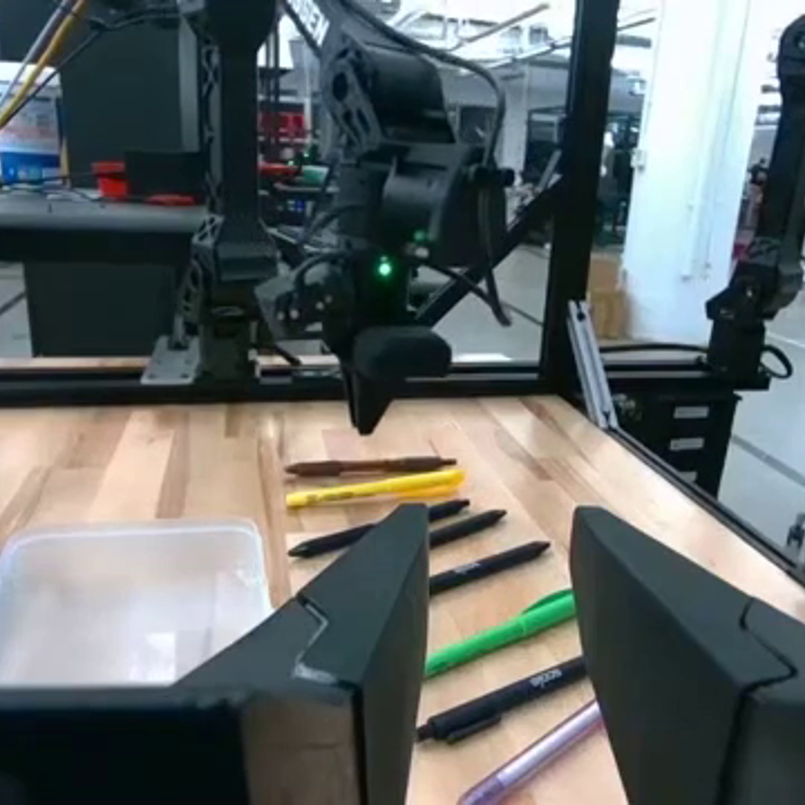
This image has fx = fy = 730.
### The green pen at column 551, row 611, relative to the gripper: left side or right side?
Right.

### Please say whether the purple pen at column 531, row 761 lies to the right of the robot's hand.
Yes.

### In the image, to point at the black pen at column 466, row 718, up or down for the end effector?
Down.

### How much should the hand move up or down, in its own frame, to line up with the purple pen at column 531, row 761?
Down: 19.9 centimetres.

### Suppose you drive the end effector forward by 12 centimetres. Would you still come up short of the green pen at column 551, row 611?
Yes.

